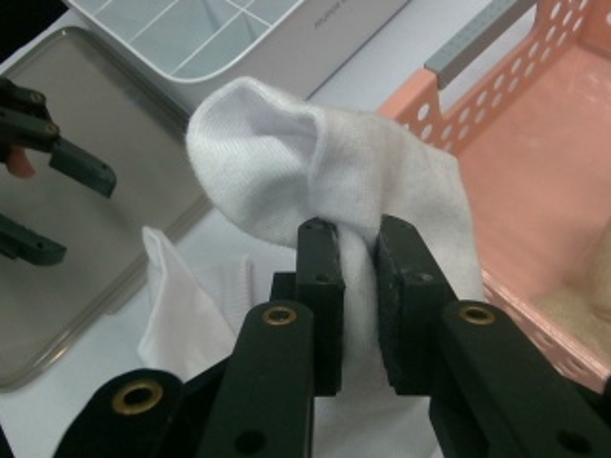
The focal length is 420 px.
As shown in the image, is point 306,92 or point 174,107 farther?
point 174,107

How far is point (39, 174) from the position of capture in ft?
1.208

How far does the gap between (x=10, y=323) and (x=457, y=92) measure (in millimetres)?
364

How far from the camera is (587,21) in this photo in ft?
0.849

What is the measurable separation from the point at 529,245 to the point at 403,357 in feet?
0.626

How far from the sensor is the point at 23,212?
355 mm

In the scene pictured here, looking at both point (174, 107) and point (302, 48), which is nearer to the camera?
point (302, 48)

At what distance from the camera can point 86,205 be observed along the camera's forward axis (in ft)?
1.111

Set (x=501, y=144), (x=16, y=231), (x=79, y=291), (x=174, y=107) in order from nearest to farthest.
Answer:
(x=16, y=231) < (x=501, y=144) < (x=79, y=291) < (x=174, y=107)

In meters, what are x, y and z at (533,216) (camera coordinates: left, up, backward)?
(-0.134, 0.007, -0.237)

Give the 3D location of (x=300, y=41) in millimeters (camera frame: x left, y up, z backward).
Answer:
(3, 123, -270)

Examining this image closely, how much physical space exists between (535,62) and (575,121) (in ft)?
0.147

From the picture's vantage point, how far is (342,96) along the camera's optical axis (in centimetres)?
31.4

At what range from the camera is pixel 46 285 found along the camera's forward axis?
1.038ft

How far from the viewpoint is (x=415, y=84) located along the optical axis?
0.199 m

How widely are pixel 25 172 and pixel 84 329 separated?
11.2cm

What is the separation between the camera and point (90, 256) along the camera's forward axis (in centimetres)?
31.7

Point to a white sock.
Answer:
(317, 163)
